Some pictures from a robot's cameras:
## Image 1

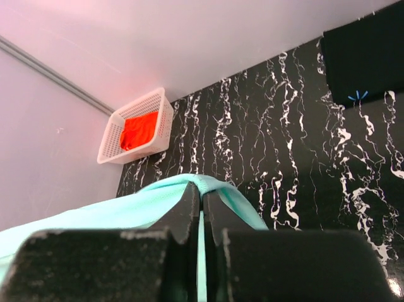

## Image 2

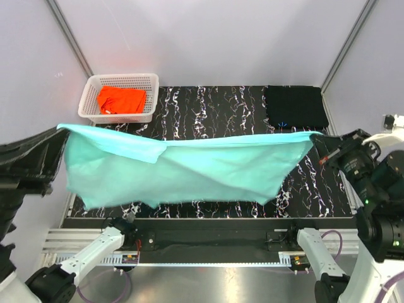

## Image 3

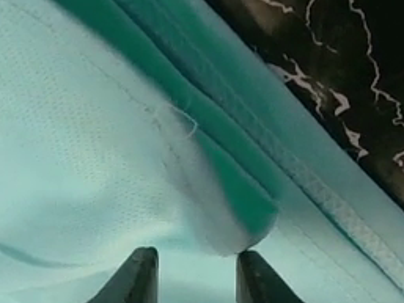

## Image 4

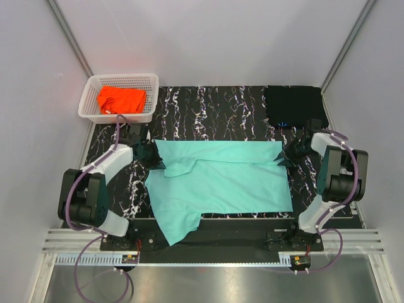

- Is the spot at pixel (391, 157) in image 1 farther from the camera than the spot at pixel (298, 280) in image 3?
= Yes
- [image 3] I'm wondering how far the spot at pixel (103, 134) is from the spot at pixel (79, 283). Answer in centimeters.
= 10.8
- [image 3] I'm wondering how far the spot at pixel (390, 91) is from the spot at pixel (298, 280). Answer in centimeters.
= 6.9
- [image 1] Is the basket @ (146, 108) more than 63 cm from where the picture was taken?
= Yes
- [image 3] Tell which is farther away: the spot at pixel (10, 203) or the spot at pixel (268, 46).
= spot at pixel (10, 203)
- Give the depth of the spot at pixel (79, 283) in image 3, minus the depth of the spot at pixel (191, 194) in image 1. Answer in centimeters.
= 11.3
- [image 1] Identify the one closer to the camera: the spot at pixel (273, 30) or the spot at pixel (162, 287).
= spot at pixel (162, 287)
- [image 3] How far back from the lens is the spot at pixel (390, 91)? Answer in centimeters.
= 11.5
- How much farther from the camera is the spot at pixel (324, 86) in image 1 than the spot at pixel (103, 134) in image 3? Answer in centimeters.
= 51.1
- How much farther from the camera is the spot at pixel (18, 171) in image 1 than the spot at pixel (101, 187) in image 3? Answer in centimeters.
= 63.1
